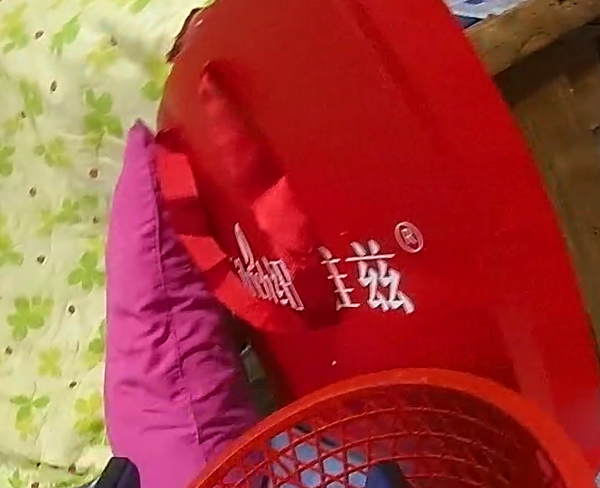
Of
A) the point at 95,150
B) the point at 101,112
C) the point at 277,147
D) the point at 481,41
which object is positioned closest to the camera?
the point at 277,147

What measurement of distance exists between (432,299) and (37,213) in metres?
1.043

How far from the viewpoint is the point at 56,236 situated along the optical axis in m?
1.009

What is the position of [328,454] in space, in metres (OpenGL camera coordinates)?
(0.018, -0.117, -0.250)

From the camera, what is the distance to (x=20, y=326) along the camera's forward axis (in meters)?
0.988

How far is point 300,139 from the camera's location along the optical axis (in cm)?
21.5

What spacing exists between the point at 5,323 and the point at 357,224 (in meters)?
1.070

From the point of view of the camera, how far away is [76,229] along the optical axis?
3.329 ft

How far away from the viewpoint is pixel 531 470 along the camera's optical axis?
0.546ft

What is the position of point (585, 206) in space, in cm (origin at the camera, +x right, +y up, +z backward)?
(29.4, 5.3, -43.3)

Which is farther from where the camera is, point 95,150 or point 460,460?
point 95,150

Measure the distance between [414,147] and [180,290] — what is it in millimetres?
266

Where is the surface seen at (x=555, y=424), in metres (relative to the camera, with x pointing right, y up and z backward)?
(0.098, -0.062, -0.152)

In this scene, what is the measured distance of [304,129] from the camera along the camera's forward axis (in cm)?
20.8

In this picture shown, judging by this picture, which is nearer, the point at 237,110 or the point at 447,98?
the point at 447,98

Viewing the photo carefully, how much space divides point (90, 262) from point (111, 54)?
1.784 ft

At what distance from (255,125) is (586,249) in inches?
15.02

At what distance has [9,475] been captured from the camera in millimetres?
950

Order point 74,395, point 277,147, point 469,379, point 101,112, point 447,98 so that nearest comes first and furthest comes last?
point 447,98
point 469,379
point 277,147
point 101,112
point 74,395

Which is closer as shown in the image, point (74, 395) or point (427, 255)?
point (427, 255)

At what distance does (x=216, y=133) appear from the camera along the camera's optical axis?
249mm

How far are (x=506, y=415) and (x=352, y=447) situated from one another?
109 mm

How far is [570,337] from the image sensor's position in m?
0.216
